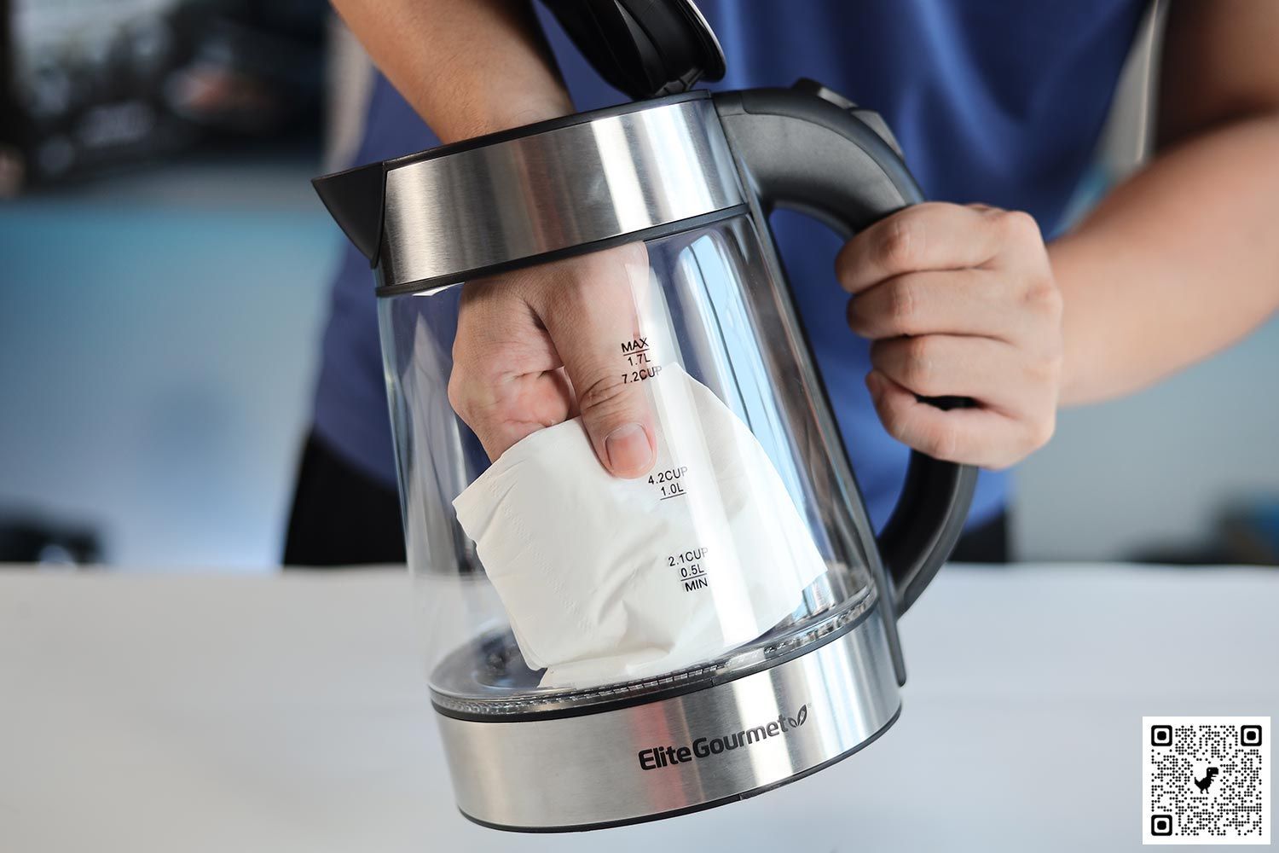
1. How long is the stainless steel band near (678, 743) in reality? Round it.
0.15 m
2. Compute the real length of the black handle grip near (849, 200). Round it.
0.18 m
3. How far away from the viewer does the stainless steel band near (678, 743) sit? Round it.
0.55 m
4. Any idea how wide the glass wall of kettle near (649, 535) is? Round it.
0.15 m
